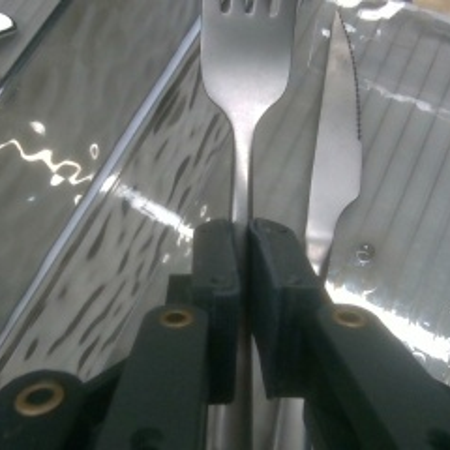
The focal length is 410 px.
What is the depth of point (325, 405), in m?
0.06
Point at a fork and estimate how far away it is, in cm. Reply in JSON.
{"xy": [244, 64], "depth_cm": 9.2}
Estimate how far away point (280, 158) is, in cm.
18.3
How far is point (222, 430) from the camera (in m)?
0.09
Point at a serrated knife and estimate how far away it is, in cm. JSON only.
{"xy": [330, 141], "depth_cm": 18.1}
